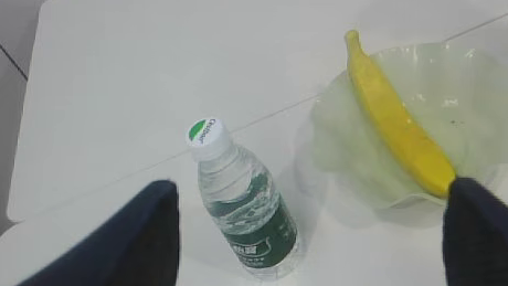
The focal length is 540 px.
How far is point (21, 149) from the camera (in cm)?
74.7
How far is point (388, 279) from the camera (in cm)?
46.7
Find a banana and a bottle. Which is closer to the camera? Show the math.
Banana: pixel (415, 152), depth ≈ 51.5 cm
Bottle: pixel (241, 198), depth ≈ 42.6 cm
Depths: 42.6 < 51.5
Answer: bottle
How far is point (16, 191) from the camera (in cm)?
68.5
